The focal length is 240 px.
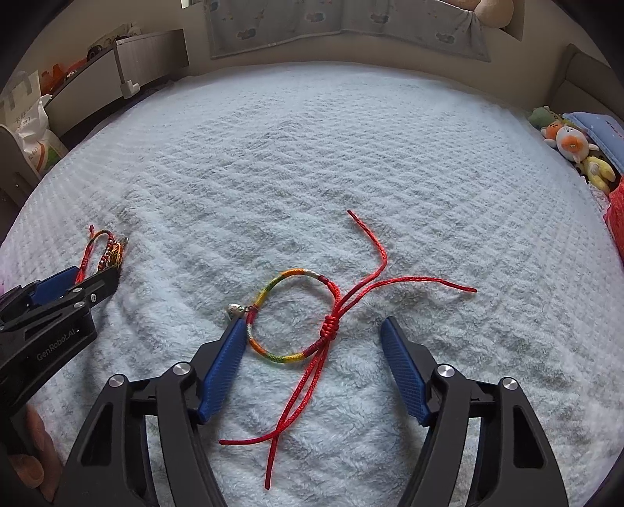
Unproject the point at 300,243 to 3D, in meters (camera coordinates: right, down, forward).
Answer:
(-0.007, -0.013, 0.144)

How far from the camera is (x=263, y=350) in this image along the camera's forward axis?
105 millimetres

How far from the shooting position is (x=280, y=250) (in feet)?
0.462

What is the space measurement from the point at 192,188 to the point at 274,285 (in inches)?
4.92

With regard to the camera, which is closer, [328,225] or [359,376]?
[359,376]

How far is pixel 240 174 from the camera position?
0.615ft

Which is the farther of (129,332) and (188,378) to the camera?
(129,332)

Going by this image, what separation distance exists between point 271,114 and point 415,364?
0.321 meters

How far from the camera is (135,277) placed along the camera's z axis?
0.125 metres

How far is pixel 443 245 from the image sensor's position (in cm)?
14.4

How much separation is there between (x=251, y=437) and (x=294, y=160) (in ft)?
0.669

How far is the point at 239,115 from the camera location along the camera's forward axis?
278 mm

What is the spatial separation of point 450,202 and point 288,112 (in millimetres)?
238

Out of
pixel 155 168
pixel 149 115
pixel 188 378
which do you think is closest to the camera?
pixel 188 378

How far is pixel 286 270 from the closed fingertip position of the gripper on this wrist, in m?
0.037

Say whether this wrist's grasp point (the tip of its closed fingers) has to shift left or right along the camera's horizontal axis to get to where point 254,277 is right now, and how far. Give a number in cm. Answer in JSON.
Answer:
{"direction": "left", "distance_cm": 3.4}

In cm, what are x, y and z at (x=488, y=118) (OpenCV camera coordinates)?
(41.1, -34.6, 36.9)

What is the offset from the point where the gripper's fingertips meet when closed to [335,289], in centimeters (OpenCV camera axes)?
(1.1, -2.5, -0.7)

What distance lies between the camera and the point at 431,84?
495 mm

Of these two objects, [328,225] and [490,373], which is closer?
[490,373]

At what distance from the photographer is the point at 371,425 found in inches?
3.33

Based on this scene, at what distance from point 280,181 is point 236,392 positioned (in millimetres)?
151

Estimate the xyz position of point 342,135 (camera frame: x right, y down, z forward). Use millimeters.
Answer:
(31, -140, 231)

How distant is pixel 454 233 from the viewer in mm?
150

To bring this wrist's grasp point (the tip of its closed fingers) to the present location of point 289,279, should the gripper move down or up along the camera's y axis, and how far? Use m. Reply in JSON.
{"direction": "up", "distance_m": 0.030}

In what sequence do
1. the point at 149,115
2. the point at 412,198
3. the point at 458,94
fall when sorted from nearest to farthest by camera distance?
the point at 412,198
the point at 149,115
the point at 458,94

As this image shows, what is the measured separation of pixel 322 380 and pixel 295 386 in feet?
0.040
